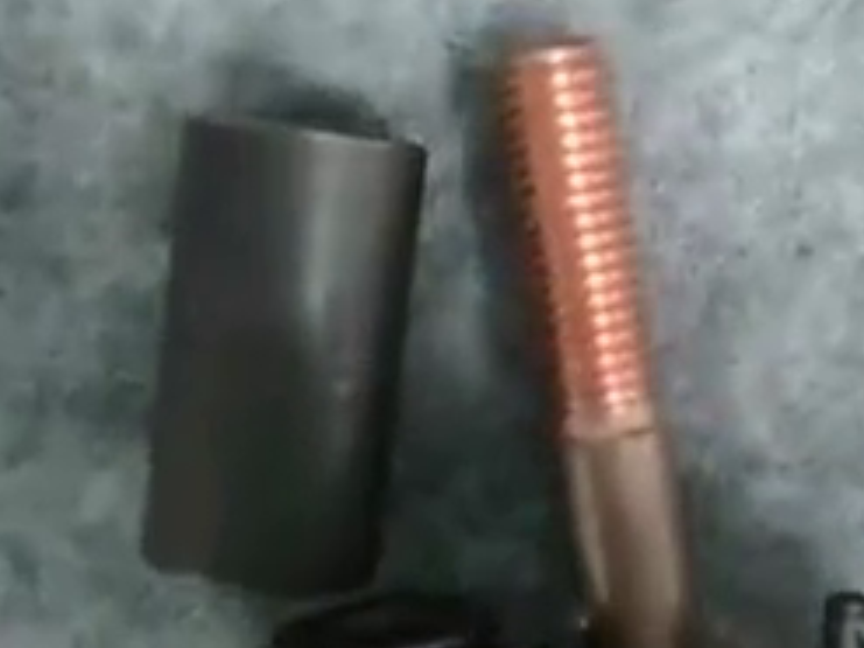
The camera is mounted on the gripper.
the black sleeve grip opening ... 1.7 cm.
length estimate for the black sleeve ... 3.4 cm.
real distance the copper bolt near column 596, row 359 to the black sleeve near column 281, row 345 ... 2.3 cm.
